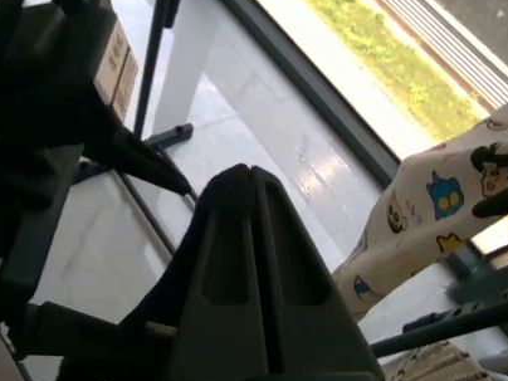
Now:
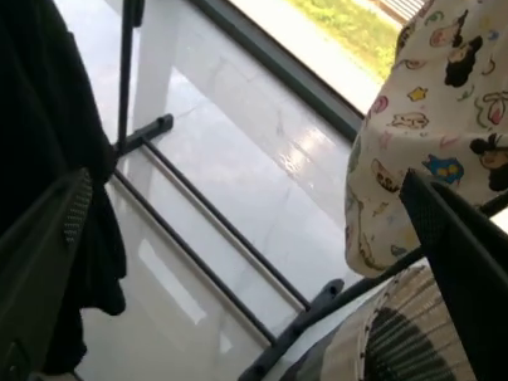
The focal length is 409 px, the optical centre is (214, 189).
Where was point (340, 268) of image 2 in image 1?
hidden
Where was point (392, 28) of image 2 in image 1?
[429, 66]
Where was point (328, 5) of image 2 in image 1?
[368, 35]
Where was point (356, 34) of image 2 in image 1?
[391, 67]
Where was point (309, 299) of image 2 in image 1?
hidden
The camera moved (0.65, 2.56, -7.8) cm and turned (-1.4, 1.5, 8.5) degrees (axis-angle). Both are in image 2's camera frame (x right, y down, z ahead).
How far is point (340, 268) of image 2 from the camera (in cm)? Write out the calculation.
In image 1: hidden, so can't triangulate
Depth by eye ≈ 109.5 cm
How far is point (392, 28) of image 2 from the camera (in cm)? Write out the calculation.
In image 1: (429, 66)
Lens distortion: small
Corrected for the turn = (429, 66) rotated by (1.4, -1.5, -8.5) degrees = (396, 27)
Shift in x = 396 − 392 = 4 px, too small to triangulate
Depth by eye ≈ 173.1 cm
